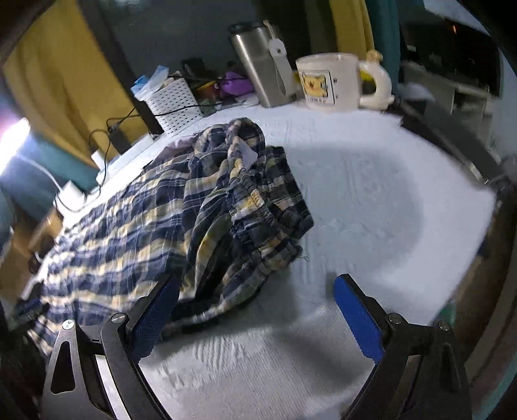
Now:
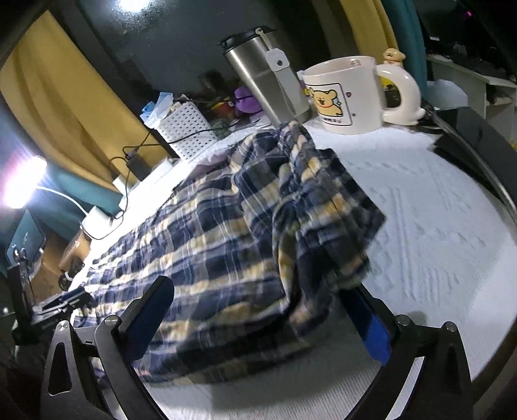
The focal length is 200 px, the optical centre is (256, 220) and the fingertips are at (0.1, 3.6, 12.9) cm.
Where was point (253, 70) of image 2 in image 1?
[252, 55]
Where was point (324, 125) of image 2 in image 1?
[308, 105]
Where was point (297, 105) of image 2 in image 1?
[287, 87]
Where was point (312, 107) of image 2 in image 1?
[297, 92]
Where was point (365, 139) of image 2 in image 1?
[341, 120]
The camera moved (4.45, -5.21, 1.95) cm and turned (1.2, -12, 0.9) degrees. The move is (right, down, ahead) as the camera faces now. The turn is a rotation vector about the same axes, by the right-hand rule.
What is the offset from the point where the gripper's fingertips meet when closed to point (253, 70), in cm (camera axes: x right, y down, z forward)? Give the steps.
In image 1: (252, 55)
Lens distortion: large, but it has little effect on this depth
With the camera's turn undone = (252, 55) rotated by (-1.2, 12, -0.9) degrees = (291, 59)
Disparity in x = 291 − 253 = 38 px
Pixels from centre = 291 − 256 = 35 px
Depth = (focal length × move right − pixels from centre × move ahead) ÷ disparity = (200 × 4.45 − 35 × 1.95) ÷ 38 = (890 − 68.25) ÷ 38 = 821.75 ÷ 38 = 21.6 cm
Right of the camera ≈ -0.5 cm
Down from the camera ≈ -20.5 cm
From the fingertips = (right, down, depth) − fingertips = (-0.5, -20.5, 21.6) − (0.1, 3.6, 12.9) = (-0.6, -24.1, 8.7) cm
Between the fingers? no
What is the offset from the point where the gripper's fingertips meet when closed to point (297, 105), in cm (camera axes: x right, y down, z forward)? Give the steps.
In image 1: (287, 87)
Lens distortion: large, but it has little effect on this depth
With the camera's turn undone = (287, 87) rotated by (-1.2, 12, -0.9) degrees = (329, 85)
Disparity in x = 329 − 297 = 32 px
Pixels from centre = 329 − 256 = 73 px
Depth = (focal length × move right − pixels from centre × move ahead) ÷ disparity = (200 × 4.45 − 73 × 1.95) ÷ 32 = (890 − 142.35) ÷ 32 = 747.65 ÷ 32 = 23.4 cm
Right of the camera ≈ 5.5 cm
Down from the camera ≈ -15.7 cm
From the fingertips = (right, down, depth) − fingertips = (5.5, -15.7, 23.4) − (0.1, 3.6, 12.9) = (5.4, -19.3, 10.5) cm
Between the fingers? no
